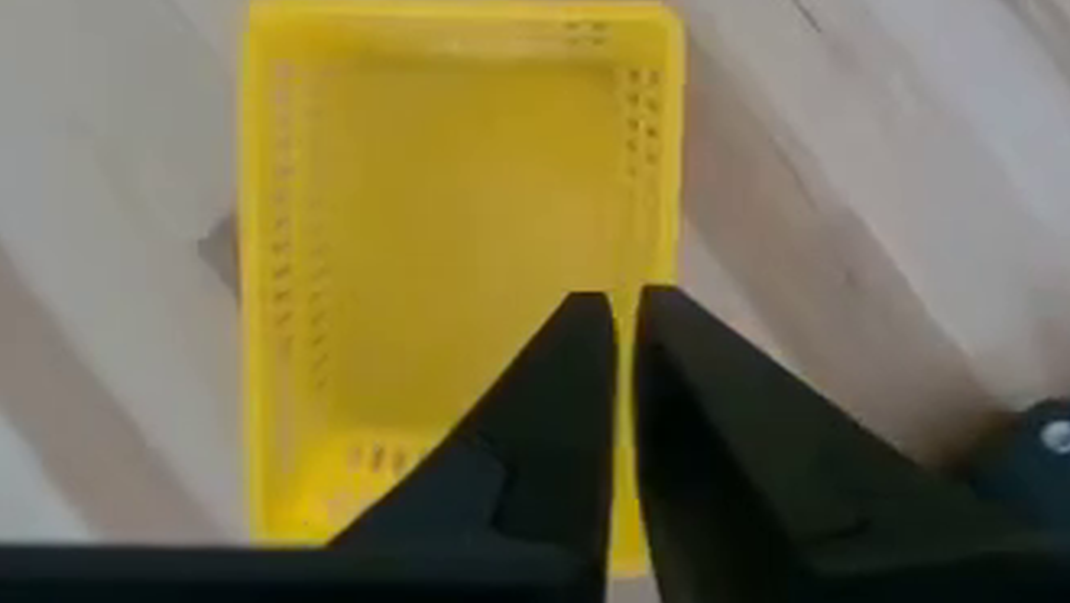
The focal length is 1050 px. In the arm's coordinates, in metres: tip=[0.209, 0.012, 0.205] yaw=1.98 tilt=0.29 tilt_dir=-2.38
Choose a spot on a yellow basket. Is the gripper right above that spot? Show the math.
Yellow basket: pixel (462, 121)
Where the gripper would land: (630, 160)
Offset right in the picture ~ -0.051 m
Offset up in the picture ~ 0.010 m
Picture right, in the arm's axes = (cos(yaw), sin(yaw)) = (cos(1.98), sin(1.98)) = (-0.398, 0.917)
Picture up, in the arm's axes = (-sin(yaw), cos(yaw)) = (-0.917, -0.398)
Move = offset right * picture right + offset up * picture up = -0.051 * (-0.398, 0.917) + 0.010 * (-0.917, -0.398) = (0.011, -0.051) m
Goal = tip + move = (0.209, 0.012) + (0.011, -0.051) = (0.220, -0.039) m
Distance to move = sqrt(0.011**2 + (-0.051)**2) = 0.052 m
Lined up (within 0.02 m)? 0.052 >= 0.02, so no
